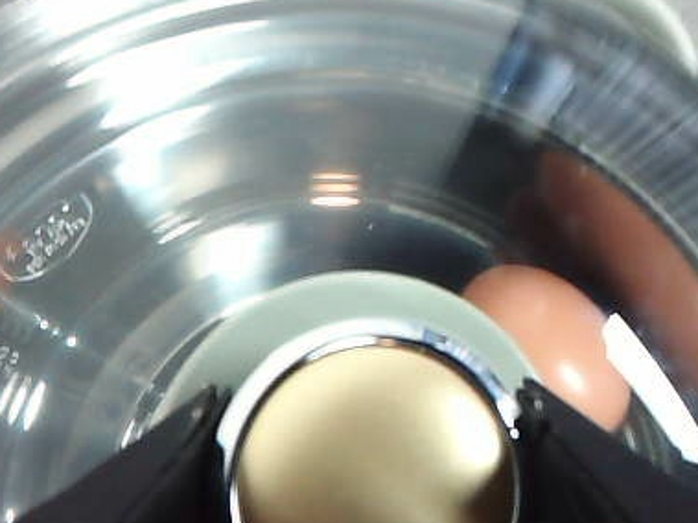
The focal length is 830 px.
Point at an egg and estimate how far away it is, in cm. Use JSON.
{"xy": [551, 319], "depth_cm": 23.5}
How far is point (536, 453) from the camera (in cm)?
11.6
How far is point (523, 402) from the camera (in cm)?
12.3
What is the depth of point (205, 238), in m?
0.224
